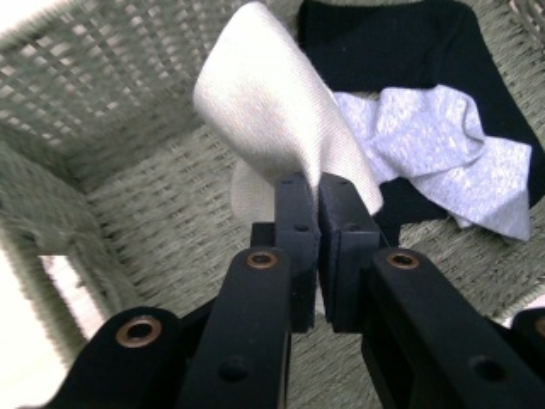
<question>Which one is more in the foreground, the spot at (x=389, y=299) or the basket at (x=29, y=111)? Tell me briefly.</question>
<answer>The spot at (x=389, y=299), by the look of it.</answer>
<question>How far away from the viewer does the spot at (x=189, y=218) sit, in cm? Tell me briefly.</question>
<answer>Estimated at 27.9 centimeters.</answer>
<question>Depth reading at the spot at (x=57, y=198), in cm? Tell me briefly.</question>
<answer>Maybe 23.4 centimeters.</answer>
<question>From the basket at (x=29, y=111), how far is the spot at (x=57, y=198), in cm? Tell me briefly.</question>
<answer>Estimated: 5.4 centimeters.</answer>
